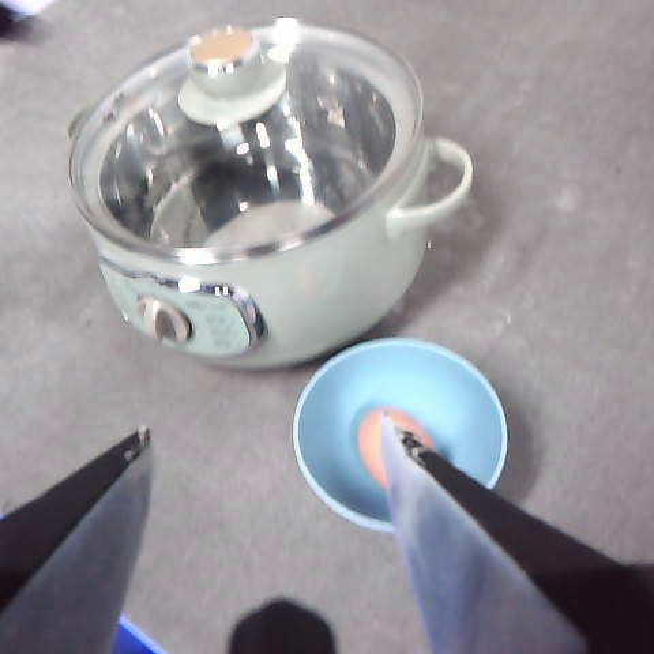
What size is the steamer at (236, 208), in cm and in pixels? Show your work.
True size ~ 24.0 cm
Edges: (110, 293), (420, 87)
Apparent size = sqrt((420 - 110)**2 + (293 - 87)**2) = 372 px
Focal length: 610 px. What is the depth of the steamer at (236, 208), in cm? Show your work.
Distance = focal length * true size / apparent size = 610 * 24.0 / 372 = 39.4 cm
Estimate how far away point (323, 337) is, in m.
0.405
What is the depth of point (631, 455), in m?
0.374
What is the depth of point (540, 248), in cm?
47.7
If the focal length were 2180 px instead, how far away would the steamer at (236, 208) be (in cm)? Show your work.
Distance = focal length * true size / apparent size = 2180 * 24.0 / 372 = 140.6 cm
